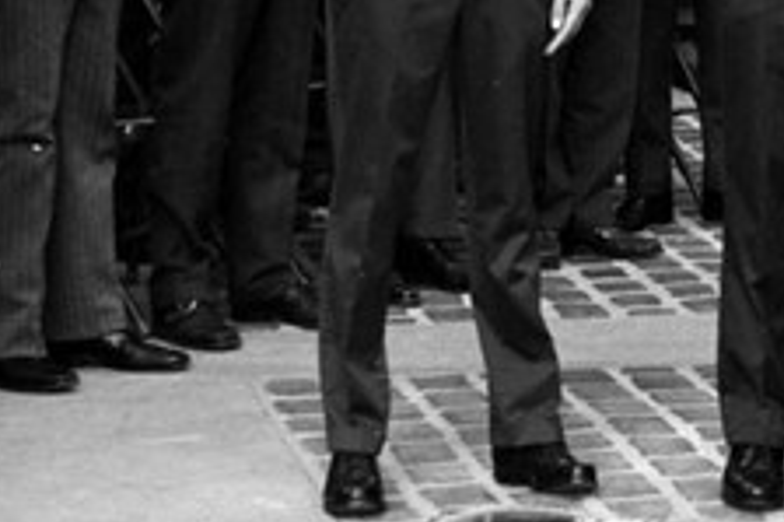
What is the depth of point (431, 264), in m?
11.160
